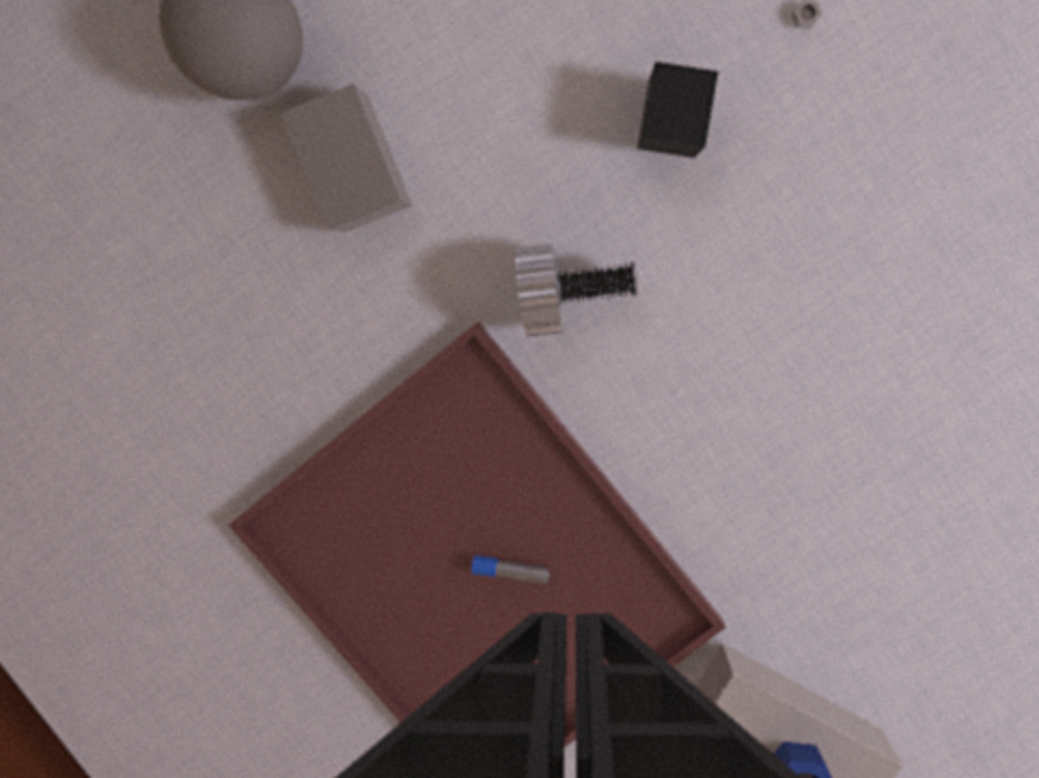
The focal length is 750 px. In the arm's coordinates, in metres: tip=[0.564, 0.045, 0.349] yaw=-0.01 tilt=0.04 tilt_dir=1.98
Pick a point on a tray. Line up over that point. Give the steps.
Tray: pixel (447, 505)
Where the gripper would land: (581, 346)
Offset right in the picture ≈ -0.077 m
Offset up in the picture ≈ -0.094 m
Picture right, in the arm's axes = (cos(yaw), sin(yaw)) = (cos(-0.01), sin(-0.01)) = (1.000, -0.010)
Picture up, in the arm's axes = (-sin(yaw), cos(yaw)) = (0.010, 1.000)
Move = offset right × picture right + offset up × picture up = -0.077 × (1.000, -0.010) + (-0.094) × (0.010, 1.000) = (-0.078, -0.093) m
New position = tip + move = (0.564, 0.045) + (-0.078, -0.093) = (0.486, -0.048) m
Length of the move = √((-0.078)² + (-0.093)²) = 0.121 m
Lined up already (within 0.02 m)? 0.121 ≥ 0.02, so no
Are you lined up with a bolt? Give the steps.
Bolt: pixel (552, 287)
Where the gripper would land: (581, 346)
Offset right in the picture ≈ -0.014 m
Offset up in the picture ≈ 0.035 m
Picture right, in the arm's axes = (cos(yaw), sin(yaw)) = (cos(-0.01), sin(-0.01)) = (1.000, -0.010)
Picture up, in the arm's axes = (-sin(yaw), cos(yaw)) = (0.010, 1.000)
Move = offset right × picture right + offset up × picture up = -0.014 × (1.000, -0.010) + 0.035 × (0.010, 1.000) = (-0.014, 0.035) m
New position = tip + move = (0.564, 0.045) + (-0.014, 0.035) = (0.550, 0.080) m
Length of the move = √((-0.014)² + 0.035²) = 0.038 m
Lined up (within 0.02 m)? 0.038 ≥ 0.02, so no
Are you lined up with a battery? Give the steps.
Battery: pixel (509, 570)
Where the gripper would land: (581, 346)
Offset right in the picture ≈ -0.040 m
Offset up in the picture ≈ -0.127 m
Picture right, in the arm's axes = (cos(yaw), sin(yaw)) = (cos(-0.01), sin(-0.01)) = (1.000, -0.010)
Picture up, in the arm's axes = (-sin(yaw), cos(yaw)) = (0.010, 1.000)
Move = offset right × picture right + offset up × picture up = -0.040 × (1.000, -0.010) + (-0.127) × (0.010, 1.000) = (-0.041, -0.127) m
New position = tip + move = (0.564, 0.045) + (-0.041, -0.127) = (0.523, -0.082) m
Length of the move = √((-0.041)² + (-0.127)²) = 0.133 m
Lined up (within 0.02 m)? 0.133 ≥ 0.02, so no
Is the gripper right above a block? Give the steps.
Block: pixel (677, 108)
Where the gripper would land: (581, 346)
Offset right in the picture ≈ 0.047 m
Offset up in the picture ≈ 0.124 m
Picture right, in the arm's axes = (cos(yaw), sin(yaw)) = (cos(-0.01), sin(-0.01)) = (1.000, -0.010)
Picture up, in the arm's axes = (-sin(yaw), cos(yaw)) = (0.010, 1.000)
Move = offset right × picture right + offset up × picture up = 0.047 × (1.000, -0.010) + 0.124 × (0.010, 1.000) = (0.048, 0.124) m
New position = tip + move = (0.564, 0.045) + (0.048, 0.124) = (0.612, 0.169) m
Length of the move = √(0.048² + 0.124²) = 0.133 m
Lined up (within 0.02 m)? 0.133 ≥ 0.02, so no
